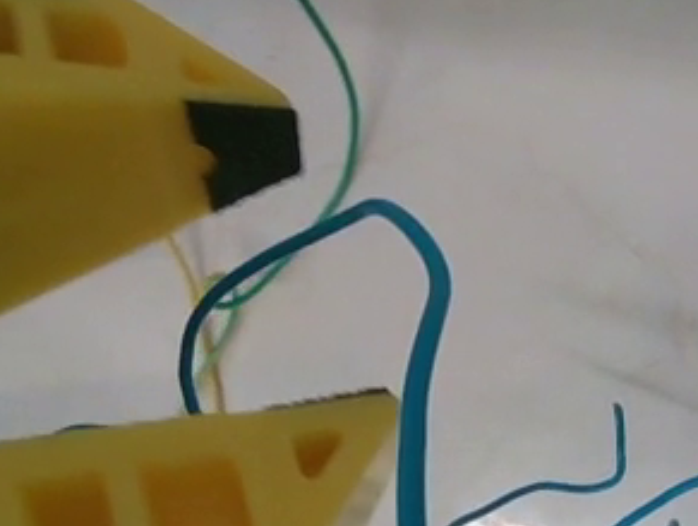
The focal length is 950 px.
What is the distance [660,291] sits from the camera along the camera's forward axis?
0.234 m

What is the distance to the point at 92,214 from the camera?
0.143 m

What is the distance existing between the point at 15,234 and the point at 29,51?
0.095ft

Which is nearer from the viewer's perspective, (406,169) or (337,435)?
(337,435)

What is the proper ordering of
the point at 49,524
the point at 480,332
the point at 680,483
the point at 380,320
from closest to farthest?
the point at 49,524
the point at 680,483
the point at 480,332
the point at 380,320

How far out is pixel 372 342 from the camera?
298mm

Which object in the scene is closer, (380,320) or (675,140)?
(675,140)

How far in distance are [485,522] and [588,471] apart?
0.038m

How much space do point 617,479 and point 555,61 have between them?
113mm

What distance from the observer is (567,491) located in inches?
9.92

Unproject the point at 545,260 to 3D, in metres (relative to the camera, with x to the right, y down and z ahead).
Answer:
(0.054, -0.001, 0.256)

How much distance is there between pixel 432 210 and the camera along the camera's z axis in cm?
28.1

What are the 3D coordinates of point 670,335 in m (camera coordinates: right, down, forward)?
(0.081, 0.018, 0.232)

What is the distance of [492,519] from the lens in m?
0.268

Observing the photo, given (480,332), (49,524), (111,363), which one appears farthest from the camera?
(111,363)

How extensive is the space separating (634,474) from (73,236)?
0.523 ft

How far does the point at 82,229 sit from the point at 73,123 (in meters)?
0.022

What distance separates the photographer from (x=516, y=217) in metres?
0.262

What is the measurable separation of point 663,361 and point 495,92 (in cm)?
8.9

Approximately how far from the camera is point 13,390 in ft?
1.452

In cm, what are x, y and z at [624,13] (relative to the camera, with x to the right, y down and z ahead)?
(7.1, -6.4, 24.0)

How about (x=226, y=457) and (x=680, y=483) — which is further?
(x=680, y=483)

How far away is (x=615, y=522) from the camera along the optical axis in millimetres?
243
